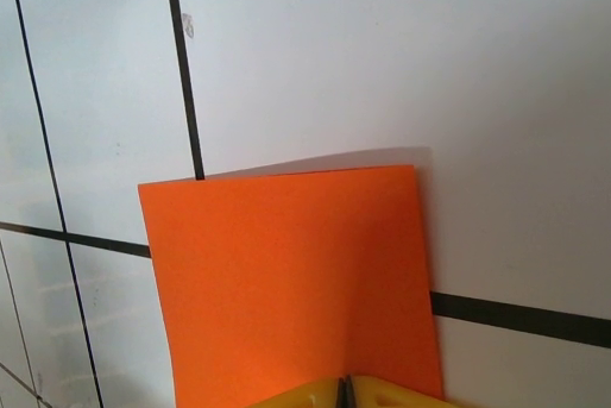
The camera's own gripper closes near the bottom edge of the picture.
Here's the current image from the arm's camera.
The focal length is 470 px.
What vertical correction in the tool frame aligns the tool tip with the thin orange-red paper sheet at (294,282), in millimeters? 19 up
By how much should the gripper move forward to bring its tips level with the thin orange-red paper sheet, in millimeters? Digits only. 14
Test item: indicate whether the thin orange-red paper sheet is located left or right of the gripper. left
